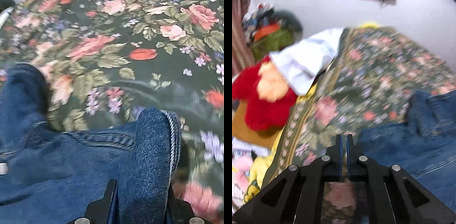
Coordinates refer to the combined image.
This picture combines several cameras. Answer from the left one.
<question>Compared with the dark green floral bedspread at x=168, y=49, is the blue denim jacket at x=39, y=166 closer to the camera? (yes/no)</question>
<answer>Yes.</answer>
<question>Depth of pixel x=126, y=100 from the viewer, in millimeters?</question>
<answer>181 mm.</answer>
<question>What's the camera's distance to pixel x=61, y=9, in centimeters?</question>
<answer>43.8 cm.</answer>
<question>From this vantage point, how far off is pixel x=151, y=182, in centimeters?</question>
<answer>9.8 cm.</answer>
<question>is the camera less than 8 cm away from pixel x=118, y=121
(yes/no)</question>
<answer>No.</answer>
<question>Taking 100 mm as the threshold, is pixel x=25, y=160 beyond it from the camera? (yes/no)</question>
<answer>Yes.</answer>
